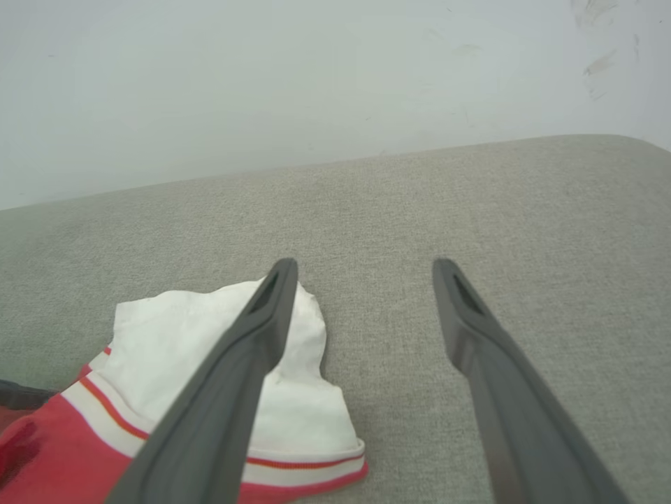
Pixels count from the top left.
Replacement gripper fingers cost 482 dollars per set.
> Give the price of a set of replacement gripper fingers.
482 dollars
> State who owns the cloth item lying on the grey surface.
Can't tell from the photo.
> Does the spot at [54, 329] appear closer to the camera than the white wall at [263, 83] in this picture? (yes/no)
yes
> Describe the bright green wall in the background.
The wall is whitish, not bright green.
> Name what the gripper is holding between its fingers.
Nothing; the fingers are apart and empty.
